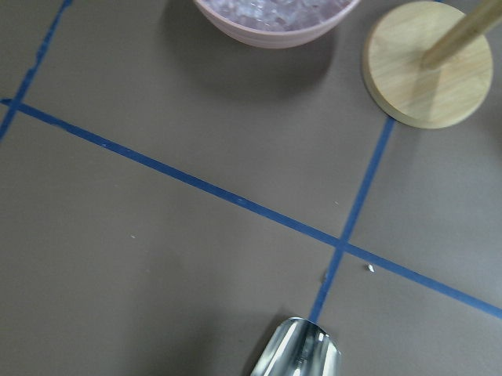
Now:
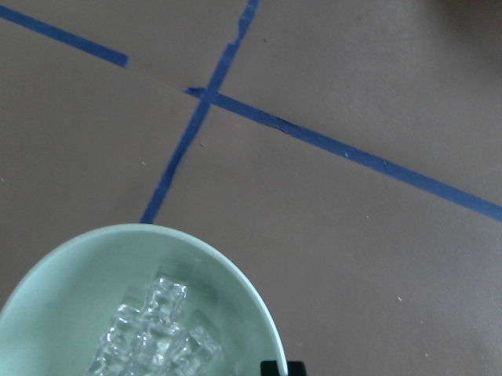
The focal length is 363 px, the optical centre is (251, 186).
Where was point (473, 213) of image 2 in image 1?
[233, 202]
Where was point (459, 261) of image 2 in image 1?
[221, 231]
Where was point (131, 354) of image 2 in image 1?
out of view
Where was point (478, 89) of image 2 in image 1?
[245, 125]
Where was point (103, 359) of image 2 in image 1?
out of view
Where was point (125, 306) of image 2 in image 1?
out of view
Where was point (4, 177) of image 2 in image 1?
out of view
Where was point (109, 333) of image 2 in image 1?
out of view
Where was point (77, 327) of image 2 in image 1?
out of view
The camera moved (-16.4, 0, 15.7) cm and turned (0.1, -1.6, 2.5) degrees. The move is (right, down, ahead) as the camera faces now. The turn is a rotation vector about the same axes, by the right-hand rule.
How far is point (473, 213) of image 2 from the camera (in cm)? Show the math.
Same point in image 1: (233, 202)
Lens distortion: small
Without the rotation = (233, 202) rotated by (-0.1, 1.6, -2.5) degrees = (244, 203)
Disparity in x = 244 - 473 = -229 px
Pixels from centre = 244 - 251 = -7 px
Depth = (focal length * move right - pixels from centre * move ahead) / disparity = (363 * (-16.4) - (-7) * 15.7) / (-229) = (-5953.2 - (-109.9)) / (-229) = -5843.3 / (-229) = 25.5 cm
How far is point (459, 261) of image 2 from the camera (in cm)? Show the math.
Same point in image 1: (221, 231)
Lens distortion: small
Without the rotation = (221, 231) rotated by (-0.1, 1.6, -2.5) degrees = (233, 233)
Disparity in x = 233 - 459 = -226 px
Pixels from centre = 233 - 251 = -18 px
Depth = (focal length * move right - pixels from centre * move ahead) / disparity = (363 * (-16.4) - (-18) * 15.7) / (-226) = (-5953.2 - (-282.6)) / (-226) = -5670.6 / (-226) = 25.1 cm
